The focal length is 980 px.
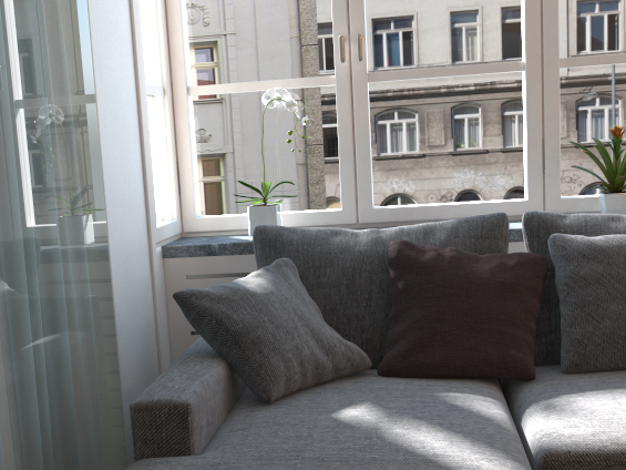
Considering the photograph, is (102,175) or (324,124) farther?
(324,124)

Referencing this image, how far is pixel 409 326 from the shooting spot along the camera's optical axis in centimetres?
294

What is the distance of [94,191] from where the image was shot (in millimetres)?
2801

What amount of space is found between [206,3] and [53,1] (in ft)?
199

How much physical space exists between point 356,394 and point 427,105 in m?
57.2

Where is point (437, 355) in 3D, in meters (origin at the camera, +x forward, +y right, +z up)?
(2.87, 0.36, -0.35)

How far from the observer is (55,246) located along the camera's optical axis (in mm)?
2461

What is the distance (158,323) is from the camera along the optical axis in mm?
3391

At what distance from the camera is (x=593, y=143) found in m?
55.4

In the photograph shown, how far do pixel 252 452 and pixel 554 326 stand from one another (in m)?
1.20

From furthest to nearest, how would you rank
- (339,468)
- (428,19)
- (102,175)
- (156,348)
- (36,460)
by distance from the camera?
(428,19) → (156,348) → (102,175) → (36,460) → (339,468)

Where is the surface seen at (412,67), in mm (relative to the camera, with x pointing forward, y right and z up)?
(59162, 5808, 9810)

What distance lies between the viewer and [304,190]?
199ft

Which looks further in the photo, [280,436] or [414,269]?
[414,269]

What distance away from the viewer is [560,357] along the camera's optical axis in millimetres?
3017

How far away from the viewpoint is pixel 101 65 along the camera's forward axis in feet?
9.63

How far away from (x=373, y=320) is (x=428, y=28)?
188 ft

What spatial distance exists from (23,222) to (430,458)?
3.53 feet

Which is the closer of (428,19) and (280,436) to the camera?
(280,436)

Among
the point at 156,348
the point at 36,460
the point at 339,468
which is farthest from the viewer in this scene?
the point at 156,348

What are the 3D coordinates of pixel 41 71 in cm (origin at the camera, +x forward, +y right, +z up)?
(244, -68, 41)

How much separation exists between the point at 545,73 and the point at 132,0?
1.50 metres

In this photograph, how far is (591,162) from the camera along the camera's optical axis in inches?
2185
